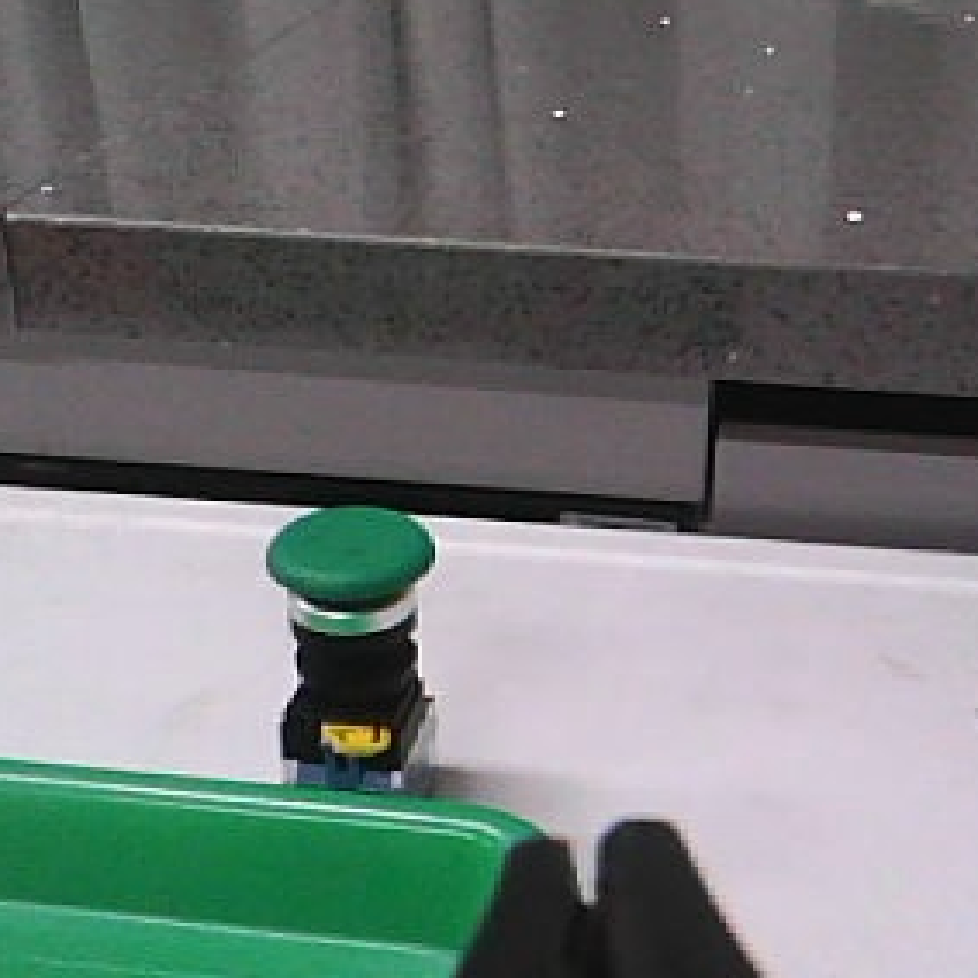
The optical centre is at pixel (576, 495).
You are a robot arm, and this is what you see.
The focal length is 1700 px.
Measured from the camera, what are the coordinates of the green button along x right, y down, z forward? Please use metres. -> (-0.052, 0.013, 0.387)
